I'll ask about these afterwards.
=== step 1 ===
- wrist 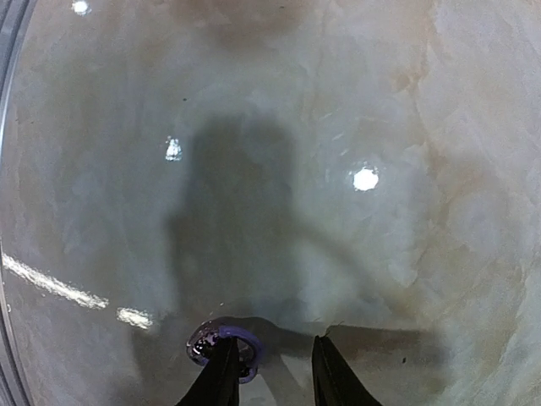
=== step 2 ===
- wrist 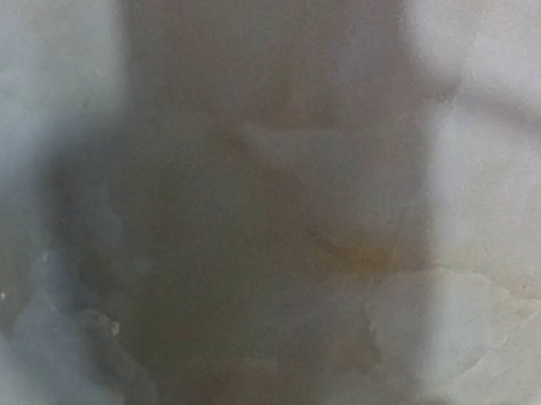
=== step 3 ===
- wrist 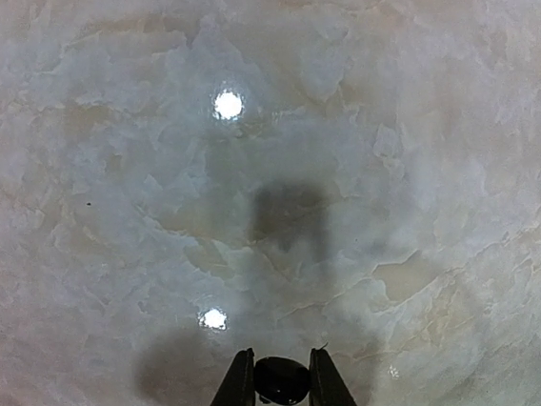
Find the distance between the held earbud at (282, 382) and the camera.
8.7 cm
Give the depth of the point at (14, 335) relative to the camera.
16.9 cm
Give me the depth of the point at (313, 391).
8.2 cm
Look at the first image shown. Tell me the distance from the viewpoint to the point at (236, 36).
9.5 cm
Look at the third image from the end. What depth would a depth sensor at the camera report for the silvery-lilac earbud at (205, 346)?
10.2 cm
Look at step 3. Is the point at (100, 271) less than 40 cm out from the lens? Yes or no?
yes
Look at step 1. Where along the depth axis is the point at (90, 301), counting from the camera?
11.2 cm
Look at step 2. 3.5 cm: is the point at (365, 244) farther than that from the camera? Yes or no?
yes
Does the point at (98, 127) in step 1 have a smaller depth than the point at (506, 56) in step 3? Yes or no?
yes
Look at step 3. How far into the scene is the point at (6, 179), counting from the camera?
15.6 cm
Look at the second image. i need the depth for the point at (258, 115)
6.4 cm
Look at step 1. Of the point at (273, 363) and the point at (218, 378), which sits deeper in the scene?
the point at (273, 363)
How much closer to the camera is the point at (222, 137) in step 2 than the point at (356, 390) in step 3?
11.8 cm
